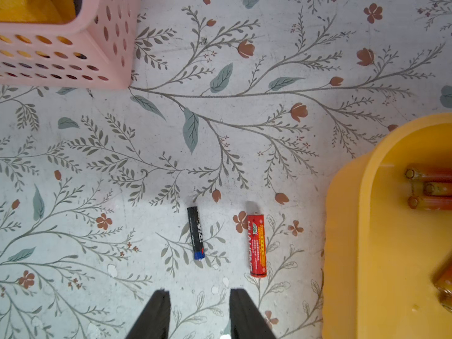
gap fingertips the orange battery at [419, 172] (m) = 0.199
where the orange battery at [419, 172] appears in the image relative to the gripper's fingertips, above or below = above
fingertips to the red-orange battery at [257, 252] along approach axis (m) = 0.065
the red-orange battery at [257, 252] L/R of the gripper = right
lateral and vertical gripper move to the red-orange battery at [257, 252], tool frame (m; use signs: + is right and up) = 0.042, -0.036
